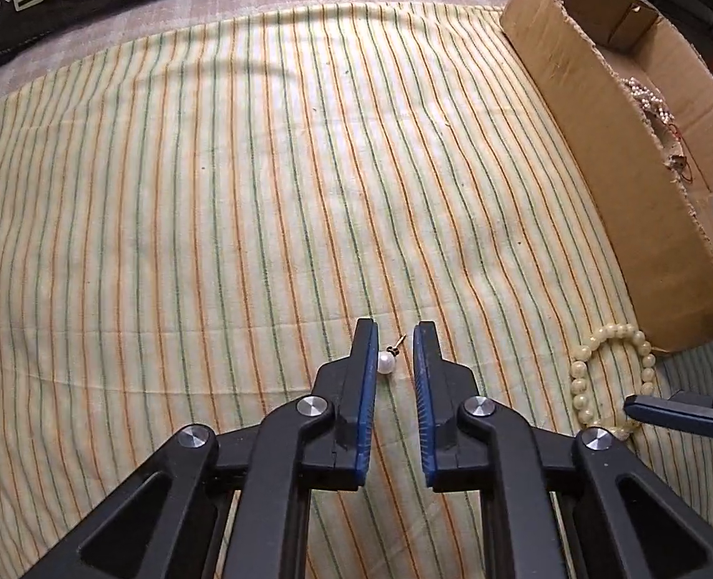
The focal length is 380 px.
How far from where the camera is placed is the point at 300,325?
14.5cm

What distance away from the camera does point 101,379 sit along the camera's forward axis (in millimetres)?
126

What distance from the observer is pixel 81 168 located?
0.486ft

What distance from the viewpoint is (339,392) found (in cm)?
9.1

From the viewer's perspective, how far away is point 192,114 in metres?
0.166

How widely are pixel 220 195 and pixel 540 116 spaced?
0.187 m

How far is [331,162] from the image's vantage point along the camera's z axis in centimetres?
16.7

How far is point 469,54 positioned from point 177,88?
17.9 cm

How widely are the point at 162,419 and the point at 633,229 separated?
22.5 cm

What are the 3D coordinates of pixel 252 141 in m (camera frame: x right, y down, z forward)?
(-0.050, -0.067, 0.165)

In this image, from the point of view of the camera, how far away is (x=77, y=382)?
123mm

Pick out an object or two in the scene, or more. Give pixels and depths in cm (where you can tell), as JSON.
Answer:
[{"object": "cardboard box", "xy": [603, 103], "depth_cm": 14.5}, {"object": "bracelet", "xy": [609, 378]}, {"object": "small pearl earring", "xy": [386, 362]}]

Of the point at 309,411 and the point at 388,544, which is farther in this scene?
the point at 388,544

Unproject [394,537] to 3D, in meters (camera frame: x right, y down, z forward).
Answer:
(0.012, 0.096, 0.125)

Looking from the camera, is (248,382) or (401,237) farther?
(401,237)

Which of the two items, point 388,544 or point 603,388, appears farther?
point 603,388

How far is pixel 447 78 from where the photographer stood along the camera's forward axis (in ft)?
0.642

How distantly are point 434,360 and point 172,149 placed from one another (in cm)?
14.8
